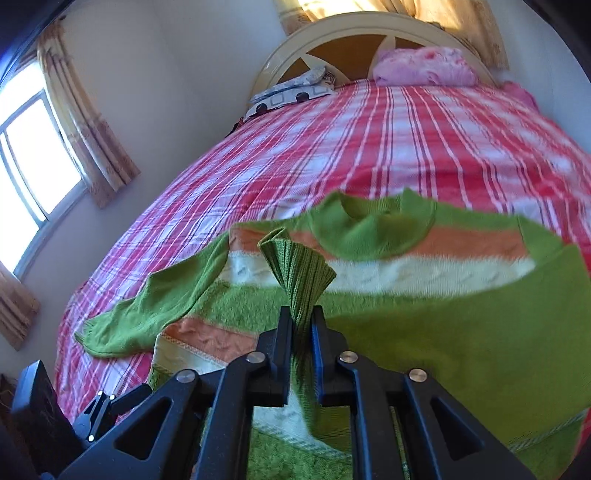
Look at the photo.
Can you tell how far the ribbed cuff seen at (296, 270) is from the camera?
Approximately 11.0 cm.
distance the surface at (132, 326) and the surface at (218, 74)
Approximately 207.1 cm.
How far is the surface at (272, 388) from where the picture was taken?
Approximately 6.6 cm.
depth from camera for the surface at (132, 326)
Approximately 27.4 cm.
